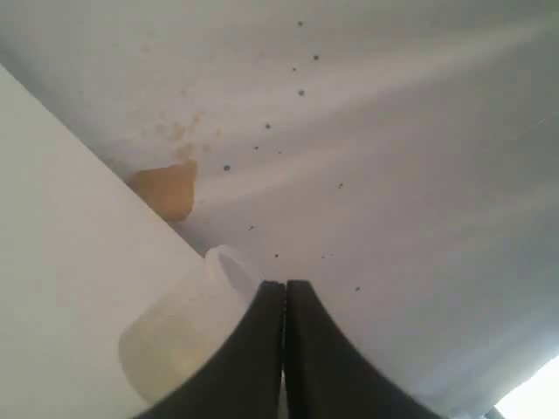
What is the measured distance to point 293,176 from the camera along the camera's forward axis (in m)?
0.73

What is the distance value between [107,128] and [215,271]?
0.40 m

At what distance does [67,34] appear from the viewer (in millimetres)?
638

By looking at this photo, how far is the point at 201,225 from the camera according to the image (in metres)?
0.75

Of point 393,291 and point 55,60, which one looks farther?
point 393,291

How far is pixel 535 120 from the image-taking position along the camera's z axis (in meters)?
0.76

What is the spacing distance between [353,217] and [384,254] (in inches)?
3.92

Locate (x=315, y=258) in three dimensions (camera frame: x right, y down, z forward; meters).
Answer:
(0.069, 0.126, 0.787)

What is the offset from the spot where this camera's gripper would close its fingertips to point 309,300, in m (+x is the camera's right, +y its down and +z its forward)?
(0.006, -0.006, -0.018)

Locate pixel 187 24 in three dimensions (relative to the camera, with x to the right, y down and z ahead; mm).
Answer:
(-136, -250, 650)

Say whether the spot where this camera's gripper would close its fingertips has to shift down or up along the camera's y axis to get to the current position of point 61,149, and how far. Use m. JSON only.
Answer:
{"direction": "up", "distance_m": 0.088}

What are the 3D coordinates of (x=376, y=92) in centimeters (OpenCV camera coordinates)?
(16.1, -16.1, 71.2)

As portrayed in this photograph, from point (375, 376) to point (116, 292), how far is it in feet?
1.53

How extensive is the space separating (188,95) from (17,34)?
0.836 feet

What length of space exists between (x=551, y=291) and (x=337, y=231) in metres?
0.47

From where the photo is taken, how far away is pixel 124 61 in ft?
2.15

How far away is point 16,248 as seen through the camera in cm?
40.6

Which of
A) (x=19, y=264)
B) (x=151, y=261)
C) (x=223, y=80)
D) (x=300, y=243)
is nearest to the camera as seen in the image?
(x=19, y=264)

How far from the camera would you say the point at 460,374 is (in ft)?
2.98

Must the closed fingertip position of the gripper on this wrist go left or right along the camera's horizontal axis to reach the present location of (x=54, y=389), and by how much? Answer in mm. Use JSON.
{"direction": "left", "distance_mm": 175}

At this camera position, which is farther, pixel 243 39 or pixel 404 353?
pixel 404 353

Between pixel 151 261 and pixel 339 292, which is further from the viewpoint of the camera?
pixel 339 292

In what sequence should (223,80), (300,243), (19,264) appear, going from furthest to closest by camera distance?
(300,243)
(223,80)
(19,264)

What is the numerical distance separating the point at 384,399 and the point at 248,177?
66.8 centimetres

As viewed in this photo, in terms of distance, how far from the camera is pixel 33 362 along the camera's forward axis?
0.34 m

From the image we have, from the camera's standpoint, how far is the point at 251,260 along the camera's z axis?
0.78 meters

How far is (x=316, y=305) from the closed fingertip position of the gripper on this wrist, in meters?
0.02
